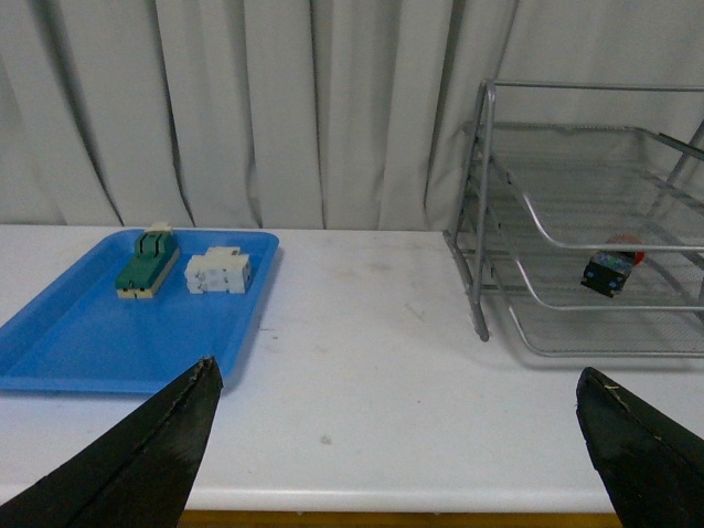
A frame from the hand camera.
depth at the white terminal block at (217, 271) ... 57.6 cm
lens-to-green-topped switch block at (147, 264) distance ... 59.4 cm
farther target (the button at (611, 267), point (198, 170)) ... point (198, 170)
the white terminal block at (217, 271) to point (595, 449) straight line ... 53.6 cm
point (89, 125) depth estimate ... 66.9 cm
